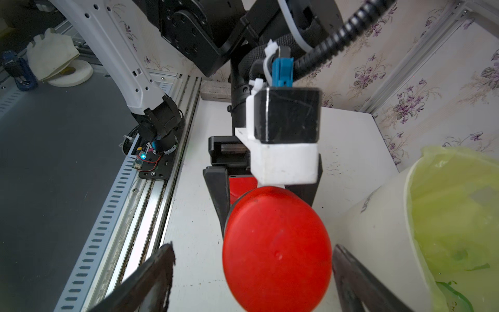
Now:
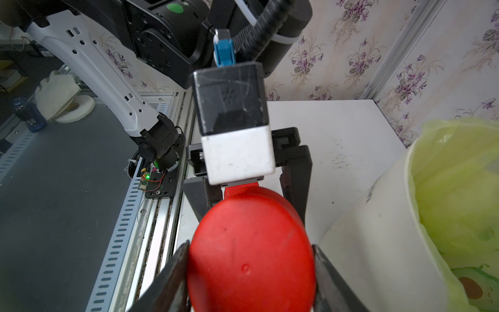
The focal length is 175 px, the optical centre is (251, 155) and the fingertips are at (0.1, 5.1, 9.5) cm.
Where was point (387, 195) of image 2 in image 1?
[385, 209]
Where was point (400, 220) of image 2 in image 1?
[396, 234]
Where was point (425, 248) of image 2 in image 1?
[416, 262]
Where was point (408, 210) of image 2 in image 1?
[405, 227]
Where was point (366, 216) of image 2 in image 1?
[360, 225]
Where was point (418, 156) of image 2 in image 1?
[416, 176]
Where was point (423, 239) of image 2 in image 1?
[415, 254]
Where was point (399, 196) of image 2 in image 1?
[397, 212]
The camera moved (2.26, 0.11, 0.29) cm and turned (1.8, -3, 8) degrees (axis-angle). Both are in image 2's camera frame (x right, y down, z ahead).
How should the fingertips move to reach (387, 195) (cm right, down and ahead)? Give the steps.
Same point in image 1: (385, 209)
Lens distortion: small, but non-square pixels can throw off triangulation
Depth ~ 17.4 cm
Right of the camera ~ 13.6 cm
Down from the camera ~ 3.8 cm
From the fingertips = (right, down, depth) - fingertips = (13.6, 3.8, 17.4) - (0.1, 5.1, 9.5) = (13.5, -1.3, 7.9) cm
Is that point where the fingertips would close? no
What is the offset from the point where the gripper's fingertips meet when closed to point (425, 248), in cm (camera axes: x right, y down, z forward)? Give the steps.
Same point in image 1: (416, 262)
Lens distortion: small
With the camera's turn undone = (416, 262) rotated by (-1.8, 3, -8) degrees = (453, 249)
Parallax in x = 453 - 425 = 28 px
Pixels from centre = 453 - 251 = 202 px
Depth = (focal length * move right - pixels from centre * move ahead) / parallax = (175 * 2.26 - 202 * 0.29) / 28 = (395.5 - 58.58) / 28 = 336.92 / 28 = 12.0 cm
Right of the camera ~ 12.0 cm
Down from the camera ~ 6.0 cm
From the fingertips = (right, down, depth) - fingertips = (12.0, 6.0, 12.0) - (0.1, 5.1, 9.5) = (11.9, 0.9, 2.5) cm
Is that point where the fingertips would close? no
